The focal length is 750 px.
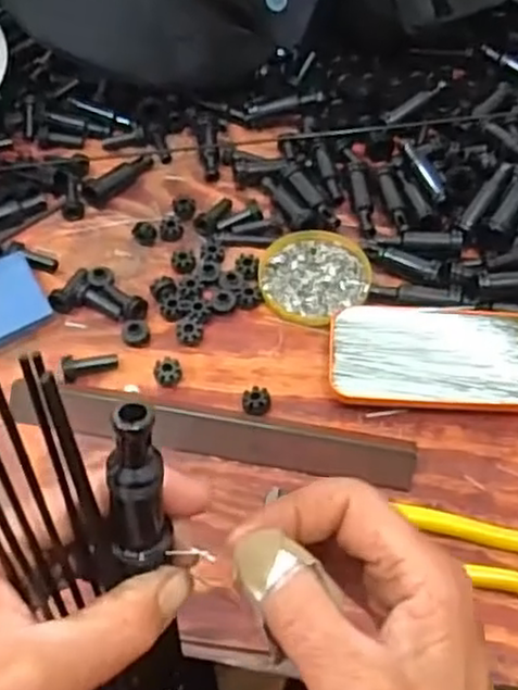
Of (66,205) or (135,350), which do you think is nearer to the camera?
(135,350)

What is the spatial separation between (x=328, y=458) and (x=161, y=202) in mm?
275

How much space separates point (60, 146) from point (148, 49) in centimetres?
11.8

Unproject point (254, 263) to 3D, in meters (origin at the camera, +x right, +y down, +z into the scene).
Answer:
(-0.003, -0.063, 0.573)

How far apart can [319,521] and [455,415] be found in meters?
0.270

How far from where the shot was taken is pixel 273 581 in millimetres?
245

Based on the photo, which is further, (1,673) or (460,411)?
(460,411)

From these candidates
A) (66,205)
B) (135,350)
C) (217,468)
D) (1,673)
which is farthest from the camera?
(66,205)

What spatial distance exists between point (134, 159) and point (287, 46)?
0.583ft

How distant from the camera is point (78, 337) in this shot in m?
0.548

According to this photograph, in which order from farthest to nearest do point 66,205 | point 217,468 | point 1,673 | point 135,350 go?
point 66,205, point 135,350, point 217,468, point 1,673

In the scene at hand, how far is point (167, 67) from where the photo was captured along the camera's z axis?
65.2 cm

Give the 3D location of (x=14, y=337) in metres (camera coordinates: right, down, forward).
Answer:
(-0.175, -0.006, 0.547)

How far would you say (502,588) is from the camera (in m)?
0.436

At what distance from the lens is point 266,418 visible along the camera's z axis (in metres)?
0.508

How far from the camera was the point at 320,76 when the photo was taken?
698mm

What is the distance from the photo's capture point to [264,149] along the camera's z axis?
654mm

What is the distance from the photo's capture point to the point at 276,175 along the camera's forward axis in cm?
62.2

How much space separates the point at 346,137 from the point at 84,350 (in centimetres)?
29.2

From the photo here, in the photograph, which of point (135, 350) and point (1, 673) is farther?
point (135, 350)

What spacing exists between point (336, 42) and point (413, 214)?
0.244 metres

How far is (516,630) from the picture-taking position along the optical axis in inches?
16.70

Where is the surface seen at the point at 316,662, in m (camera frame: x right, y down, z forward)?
(0.018, 0.097, 0.232)
